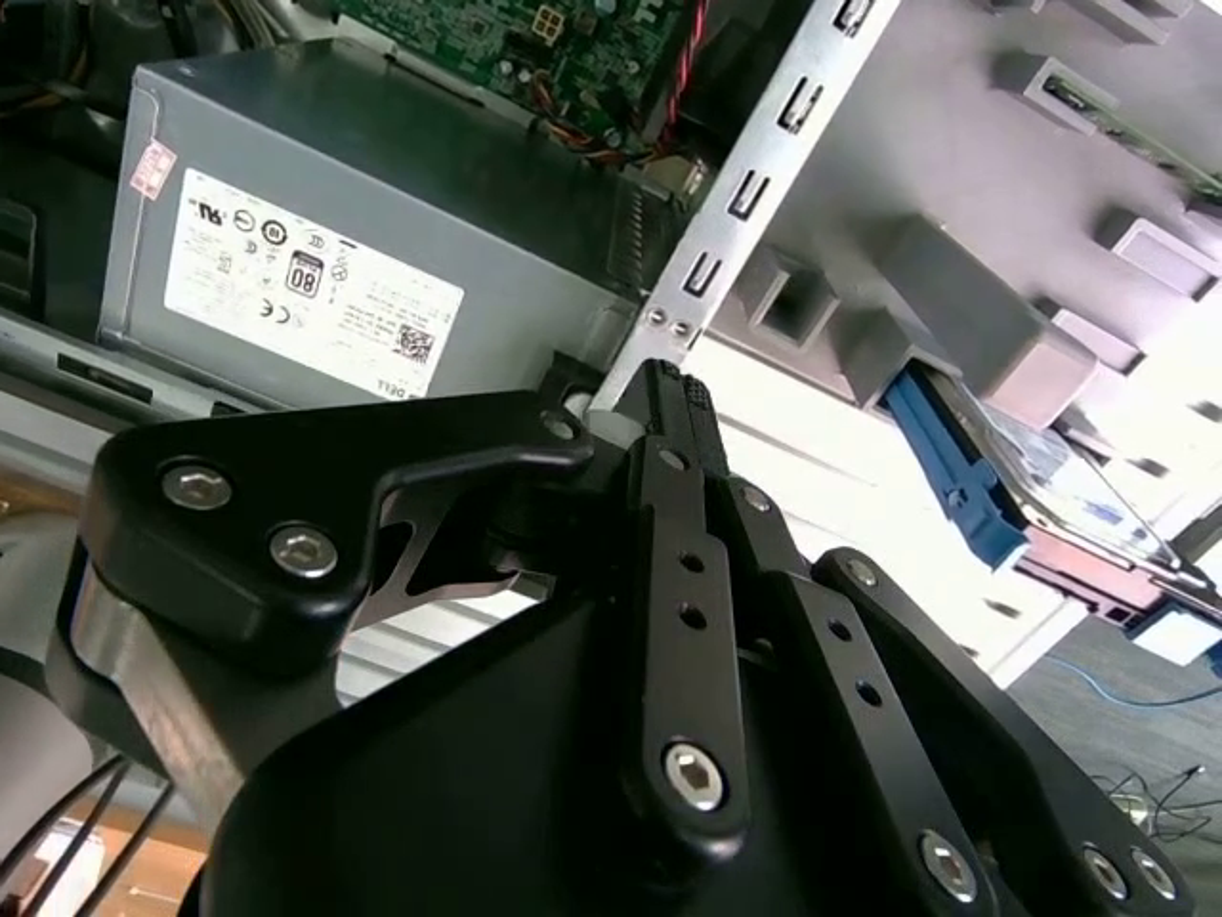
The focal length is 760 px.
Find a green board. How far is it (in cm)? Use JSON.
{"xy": [604, 62], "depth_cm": 30.1}
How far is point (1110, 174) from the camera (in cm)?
32.7
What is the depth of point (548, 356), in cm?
21.7
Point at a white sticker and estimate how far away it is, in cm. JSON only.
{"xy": [264, 276], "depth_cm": 20.8}
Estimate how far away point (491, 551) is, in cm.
10.9
